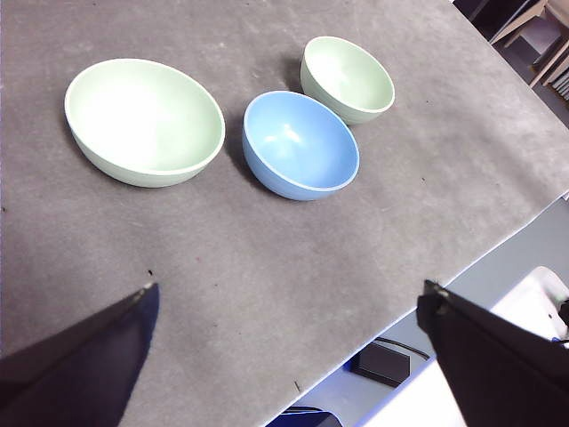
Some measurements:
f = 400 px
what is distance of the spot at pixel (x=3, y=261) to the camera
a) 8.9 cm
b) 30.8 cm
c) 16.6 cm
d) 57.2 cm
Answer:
b) 30.8 cm
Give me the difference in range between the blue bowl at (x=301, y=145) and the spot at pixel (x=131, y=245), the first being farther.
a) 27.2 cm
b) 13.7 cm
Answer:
b) 13.7 cm
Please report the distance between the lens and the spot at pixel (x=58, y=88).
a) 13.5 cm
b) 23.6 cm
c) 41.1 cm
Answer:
c) 41.1 cm
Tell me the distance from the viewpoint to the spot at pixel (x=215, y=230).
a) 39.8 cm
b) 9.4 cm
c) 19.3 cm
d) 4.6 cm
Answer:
a) 39.8 cm
